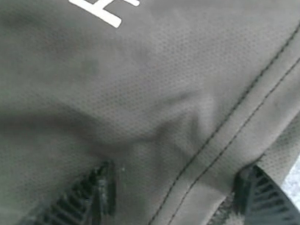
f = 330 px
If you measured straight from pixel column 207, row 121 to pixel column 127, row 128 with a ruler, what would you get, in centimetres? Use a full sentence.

The actual distance between pixel column 207, row 121 and pixel column 127, row 128 is close to 3.4 cm.

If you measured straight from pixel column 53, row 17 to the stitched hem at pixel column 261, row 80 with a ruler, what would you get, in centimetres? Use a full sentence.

The actual distance between pixel column 53, row 17 and the stitched hem at pixel column 261, row 80 is close to 8.9 cm.

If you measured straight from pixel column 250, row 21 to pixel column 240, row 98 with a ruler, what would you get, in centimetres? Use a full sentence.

The actual distance between pixel column 250, row 21 and pixel column 240, row 98 is close to 3.2 cm.

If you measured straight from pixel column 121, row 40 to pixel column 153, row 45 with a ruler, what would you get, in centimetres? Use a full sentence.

The actual distance between pixel column 121, row 40 and pixel column 153, row 45 is close to 1.3 cm.

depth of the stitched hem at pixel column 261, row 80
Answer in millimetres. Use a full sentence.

Along the camera's viewing axis, the stitched hem at pixel column 261, row 80 is 139 mm out.

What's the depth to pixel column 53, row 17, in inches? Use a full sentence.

The distance between the lens and pixel column 53, row 17 is 5.3 in.

